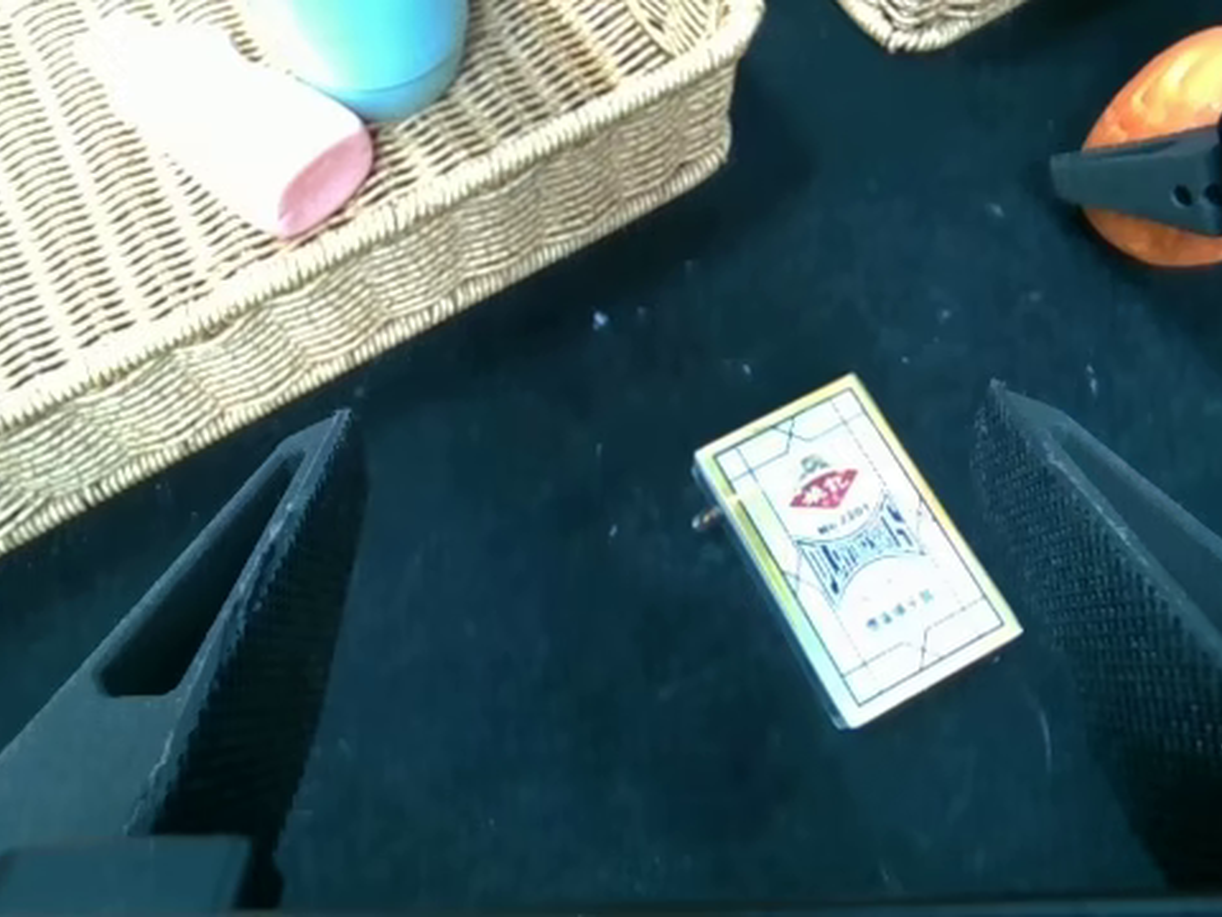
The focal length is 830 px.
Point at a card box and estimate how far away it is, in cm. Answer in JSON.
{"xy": [856, 546], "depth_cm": 25.7}
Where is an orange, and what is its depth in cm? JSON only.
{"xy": [1195, 82], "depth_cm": 25.7}
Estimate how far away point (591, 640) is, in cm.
26.7
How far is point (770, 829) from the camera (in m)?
0.248
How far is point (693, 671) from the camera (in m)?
0.263
